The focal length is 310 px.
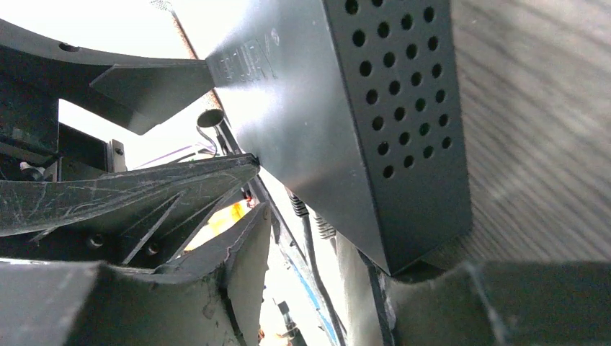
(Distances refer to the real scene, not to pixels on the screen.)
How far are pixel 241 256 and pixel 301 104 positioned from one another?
4.5 cm

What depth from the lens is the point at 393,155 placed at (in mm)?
61

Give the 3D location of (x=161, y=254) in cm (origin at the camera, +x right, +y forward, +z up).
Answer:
(-7.9, 16.8, -4.3)

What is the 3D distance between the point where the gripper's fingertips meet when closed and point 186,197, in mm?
56

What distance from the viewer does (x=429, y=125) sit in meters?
0.062

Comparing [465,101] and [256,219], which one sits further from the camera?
[256,219]

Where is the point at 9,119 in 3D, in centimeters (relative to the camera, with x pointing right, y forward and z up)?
(-13.6, 14.1, 2.5)

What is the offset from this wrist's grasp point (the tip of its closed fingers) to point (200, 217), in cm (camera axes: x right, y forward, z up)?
(-5.4, 1.8, -0.6)

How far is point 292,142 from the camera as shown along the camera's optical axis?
94mm

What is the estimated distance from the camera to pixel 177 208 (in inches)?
6.18

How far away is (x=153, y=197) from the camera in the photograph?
0.466 ft

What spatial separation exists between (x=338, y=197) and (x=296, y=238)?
0.229 metres

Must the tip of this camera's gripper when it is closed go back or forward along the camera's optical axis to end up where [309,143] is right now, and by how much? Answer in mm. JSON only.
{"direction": "back", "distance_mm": 68}

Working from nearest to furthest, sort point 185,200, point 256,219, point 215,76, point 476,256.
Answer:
point 476,256 → point 256,219 → point 185,200 → point 215,76

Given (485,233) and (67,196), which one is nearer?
(485,233)

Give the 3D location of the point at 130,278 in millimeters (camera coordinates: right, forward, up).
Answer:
(-23, 41, -14)

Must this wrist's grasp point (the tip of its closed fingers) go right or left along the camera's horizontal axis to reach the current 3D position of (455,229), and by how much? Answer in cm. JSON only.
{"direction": "right", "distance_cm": 3.8}

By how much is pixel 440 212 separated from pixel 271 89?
0.057 metres

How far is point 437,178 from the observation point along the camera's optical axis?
66 mm

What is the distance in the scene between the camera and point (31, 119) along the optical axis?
0.495 feet

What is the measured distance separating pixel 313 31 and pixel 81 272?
5.0cm

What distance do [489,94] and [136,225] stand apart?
0.515ft

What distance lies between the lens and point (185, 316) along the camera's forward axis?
5.5 centimetres

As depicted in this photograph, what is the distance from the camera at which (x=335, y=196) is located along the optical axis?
8.1cm

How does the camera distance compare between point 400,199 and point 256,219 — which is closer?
point 400,199

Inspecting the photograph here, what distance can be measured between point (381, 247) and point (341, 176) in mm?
18

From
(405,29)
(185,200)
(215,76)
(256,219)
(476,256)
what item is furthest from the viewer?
(215,76)
